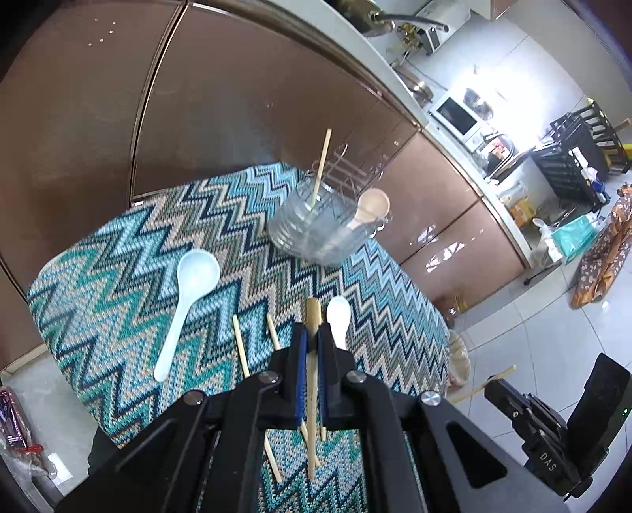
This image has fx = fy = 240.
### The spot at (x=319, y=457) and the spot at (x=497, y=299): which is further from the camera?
spot at (x=497, y=299)

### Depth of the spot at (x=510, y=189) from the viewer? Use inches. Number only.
46.4

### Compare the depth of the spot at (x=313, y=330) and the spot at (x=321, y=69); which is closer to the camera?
spot at (x=313, y=330)

